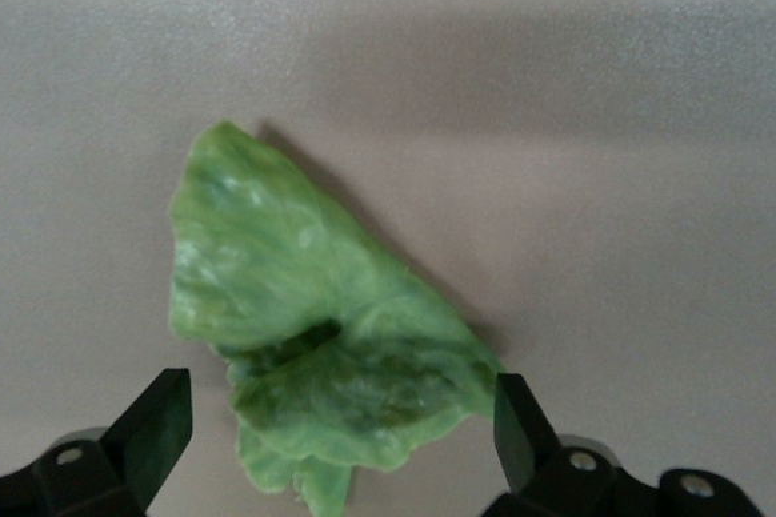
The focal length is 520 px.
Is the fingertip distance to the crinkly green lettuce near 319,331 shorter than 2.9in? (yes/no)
yes
